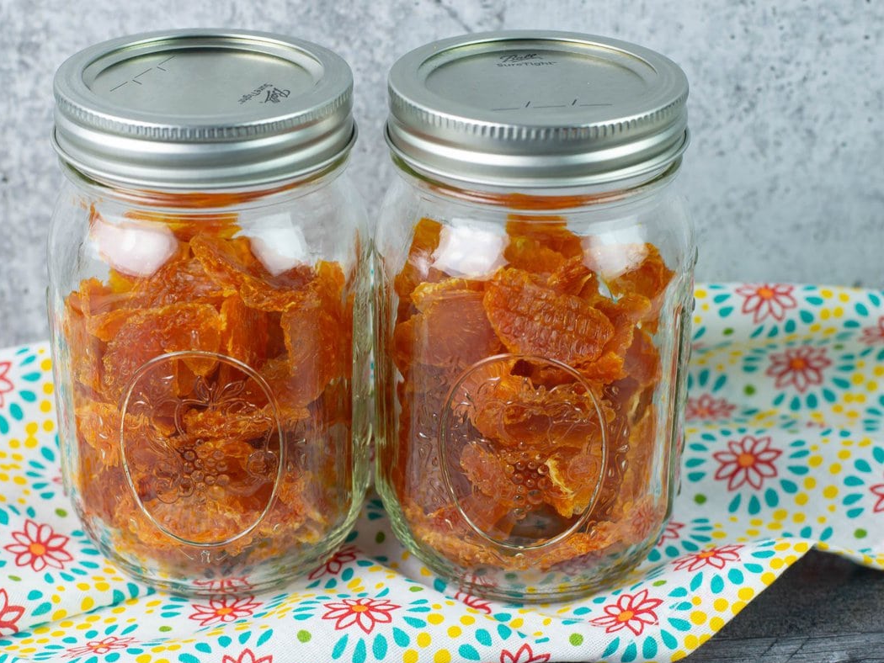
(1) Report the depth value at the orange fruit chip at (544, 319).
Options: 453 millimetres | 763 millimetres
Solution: 453 millimetres
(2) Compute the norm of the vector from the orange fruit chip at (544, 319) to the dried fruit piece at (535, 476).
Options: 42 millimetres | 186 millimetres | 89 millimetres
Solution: 42 millimetres
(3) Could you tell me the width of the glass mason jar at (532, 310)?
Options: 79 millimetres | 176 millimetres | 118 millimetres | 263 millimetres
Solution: 79 millimetres
